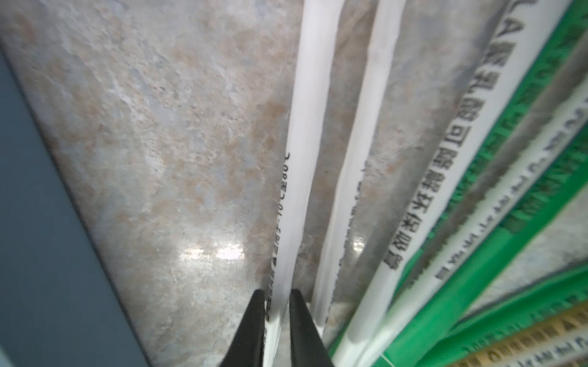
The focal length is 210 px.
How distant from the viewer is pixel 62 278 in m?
0.081

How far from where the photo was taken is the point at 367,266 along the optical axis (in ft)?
0.296

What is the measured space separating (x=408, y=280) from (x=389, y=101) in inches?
2.66

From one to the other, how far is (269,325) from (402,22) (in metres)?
0.123

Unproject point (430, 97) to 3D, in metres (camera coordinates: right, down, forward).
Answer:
(0.050, -0.027, 0.070)

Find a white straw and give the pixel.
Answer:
[302,143]

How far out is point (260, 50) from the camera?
7.2 cm

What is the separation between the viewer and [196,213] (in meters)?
0.091

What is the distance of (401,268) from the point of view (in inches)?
3.15

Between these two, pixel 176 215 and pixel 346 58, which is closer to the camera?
pixel 346 58

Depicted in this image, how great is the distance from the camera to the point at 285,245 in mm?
86

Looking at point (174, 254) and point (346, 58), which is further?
point (174, 254)

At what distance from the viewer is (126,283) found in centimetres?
10.5

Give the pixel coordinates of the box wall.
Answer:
[38, 254]

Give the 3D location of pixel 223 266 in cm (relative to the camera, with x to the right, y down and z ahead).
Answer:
(-2.9, 3.6, 9.7)

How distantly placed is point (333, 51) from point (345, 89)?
0.039ft

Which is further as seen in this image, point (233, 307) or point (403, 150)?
point (233, 307)

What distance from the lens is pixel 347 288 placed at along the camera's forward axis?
0.094 metres
